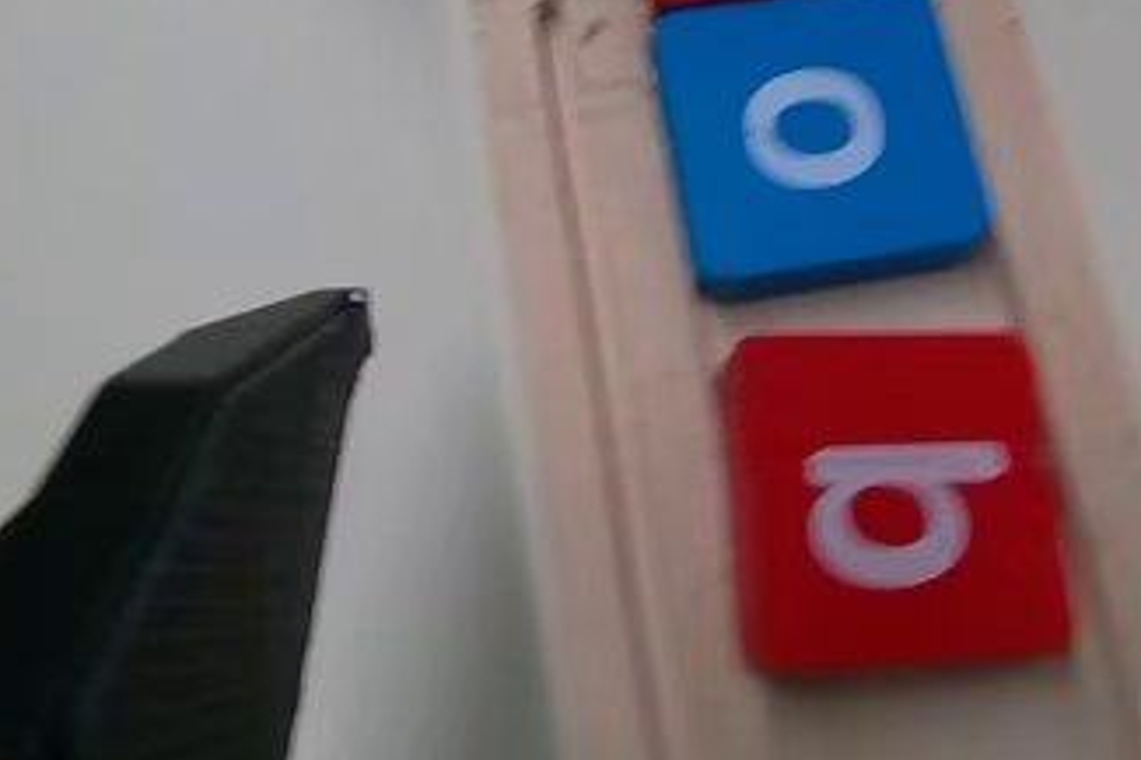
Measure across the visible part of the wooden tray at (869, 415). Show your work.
Physical size: about 5.4 cm
Edge pixels: (536, 470), (1120, 375)
Size in the image = sqrt((1120 - 536)^2 + (470 - 375)^2) = 592 px
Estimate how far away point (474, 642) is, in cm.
12.0
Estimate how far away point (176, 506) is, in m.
0.068
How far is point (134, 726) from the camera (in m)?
0.063
